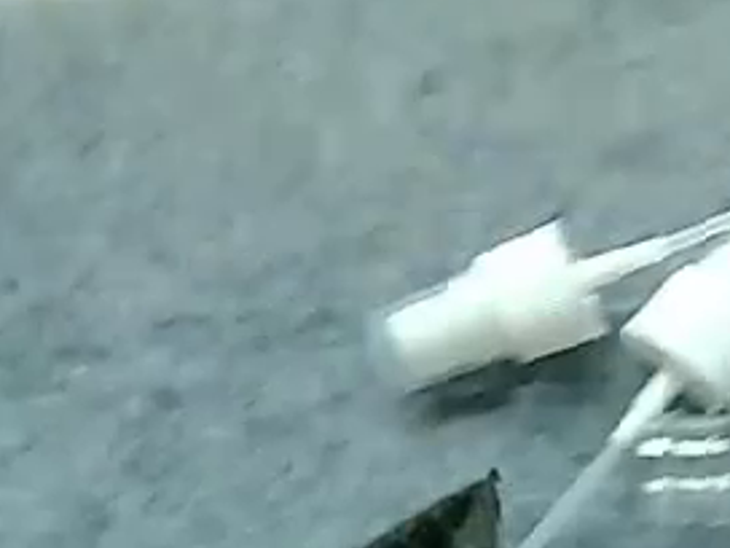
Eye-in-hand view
Q1. Compare the depth of point (x=640, y=323) and point (x=360, y=205). Which is farther? Answer in JSON.
A1. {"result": "point (x=360, y=205)"}

